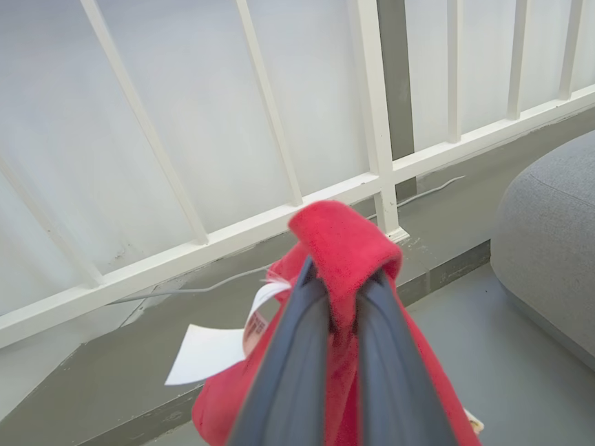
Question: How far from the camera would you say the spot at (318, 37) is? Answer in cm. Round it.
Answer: 79 cm.

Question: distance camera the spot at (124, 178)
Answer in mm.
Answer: 795 mm.

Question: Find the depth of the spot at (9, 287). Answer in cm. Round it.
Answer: 66 cm.

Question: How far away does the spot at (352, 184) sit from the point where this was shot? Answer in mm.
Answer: 707 mm.

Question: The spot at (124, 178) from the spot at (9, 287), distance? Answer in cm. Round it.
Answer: 30 cm.

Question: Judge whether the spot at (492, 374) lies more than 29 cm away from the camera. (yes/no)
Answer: Yes.

